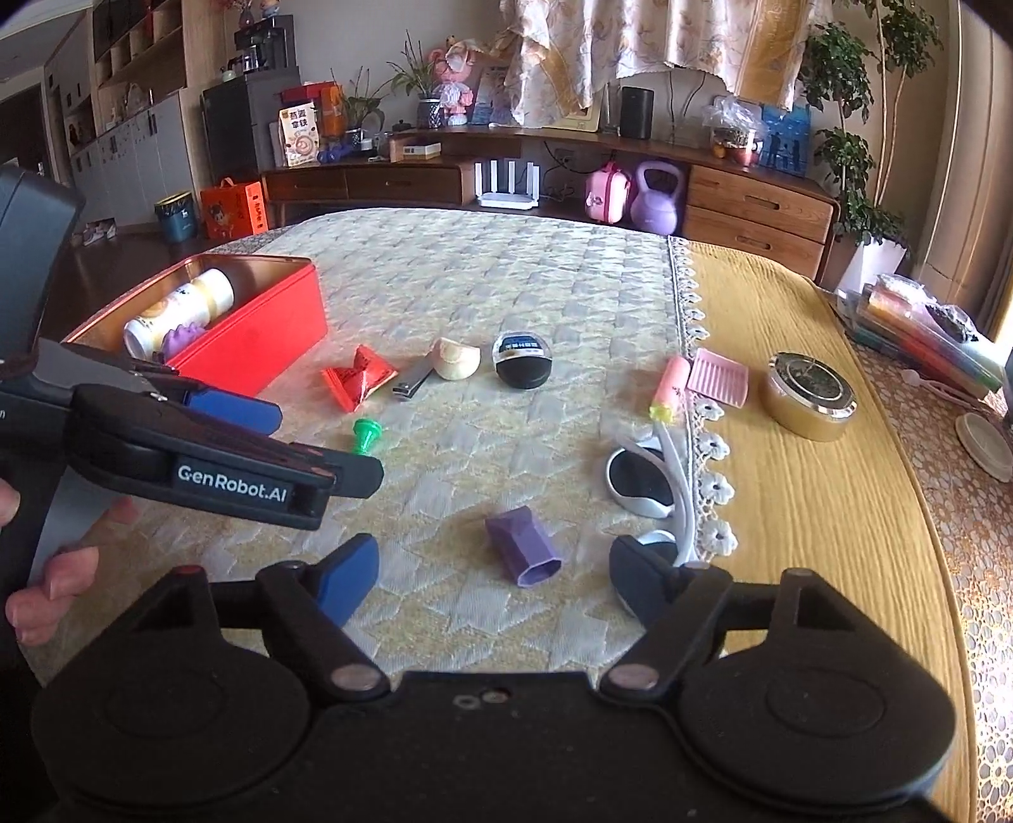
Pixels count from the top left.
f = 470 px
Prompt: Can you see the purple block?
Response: yes

